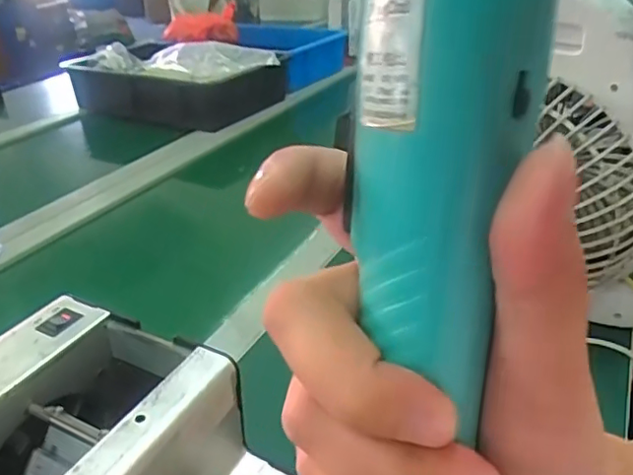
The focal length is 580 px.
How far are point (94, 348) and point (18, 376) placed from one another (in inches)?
2.05

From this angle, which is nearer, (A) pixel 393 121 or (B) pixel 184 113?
(A) pixel 393 121

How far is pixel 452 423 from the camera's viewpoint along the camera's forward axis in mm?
132

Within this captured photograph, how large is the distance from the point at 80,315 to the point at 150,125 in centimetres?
81.2

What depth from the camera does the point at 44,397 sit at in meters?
0.292

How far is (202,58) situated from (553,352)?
1.102 metres

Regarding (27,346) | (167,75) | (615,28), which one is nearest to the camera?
(27,346)

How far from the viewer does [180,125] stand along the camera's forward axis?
3.528 ft

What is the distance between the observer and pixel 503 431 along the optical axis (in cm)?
14.2

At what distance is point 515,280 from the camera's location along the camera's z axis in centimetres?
12.2

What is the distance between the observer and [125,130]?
3.584ft

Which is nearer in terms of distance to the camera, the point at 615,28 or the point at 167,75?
the point at 615,28

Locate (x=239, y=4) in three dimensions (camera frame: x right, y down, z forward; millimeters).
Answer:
(-327, -988, 2440)

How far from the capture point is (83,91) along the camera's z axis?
3.907 ft

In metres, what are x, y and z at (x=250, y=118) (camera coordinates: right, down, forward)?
(-0.122, -0.218, 1.057)

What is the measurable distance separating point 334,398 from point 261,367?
40.8 centimetres

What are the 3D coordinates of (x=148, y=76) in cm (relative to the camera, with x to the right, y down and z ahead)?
(-31.4, -30.0, 106.6)

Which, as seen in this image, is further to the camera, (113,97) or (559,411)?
(113,97)

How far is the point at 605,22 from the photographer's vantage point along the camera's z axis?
16.10 inches

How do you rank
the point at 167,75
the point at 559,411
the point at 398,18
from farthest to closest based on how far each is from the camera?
the point at 167,75, the point at 559,411, the point at 398,18

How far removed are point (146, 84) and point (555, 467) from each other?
1.056 metres

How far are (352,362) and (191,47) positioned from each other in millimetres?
1110

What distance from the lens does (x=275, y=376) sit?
1.747 feet
